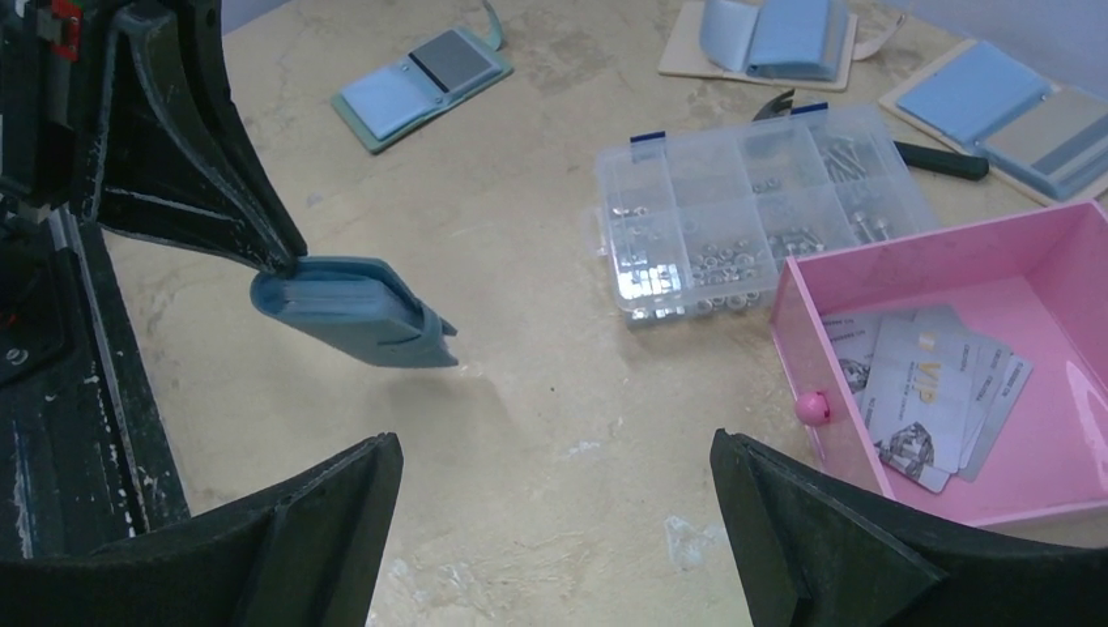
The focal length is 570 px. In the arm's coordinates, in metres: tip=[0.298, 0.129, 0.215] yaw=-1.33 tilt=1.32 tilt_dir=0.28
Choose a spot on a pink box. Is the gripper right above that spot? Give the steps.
Pink box: pixel (1017, 268)
Going straight down, the gripper lands at: (614, 581)
Gap right in the image ≈ 0.264 m
Gap up in the image ≈ 0.164 m
Image right, in the arm's axes = (cos(yaw), sin(yaw)) = (cos(-1.33), sin(-1.33)) = (0.238, -0.971)
Image up, in the arm's axes = (-sin(yaw), cos(yaw)) = (0.971, 0.238)
Move = gap right × image right + gap up × image up = 0.264 × (0.238, -0.971) + 0.164 × (0.971, 0.238) = (0.222, -0.217) m
New position = tip + move = (0.298, 0.129) + (0.222, -0.217) = (0.520, -0.088) m
Length of the move = √(0.222² + (-0.217)²) = 0.310 m
Lined up (within 0.02 m)? 0.310 ≥ 0.02, so no
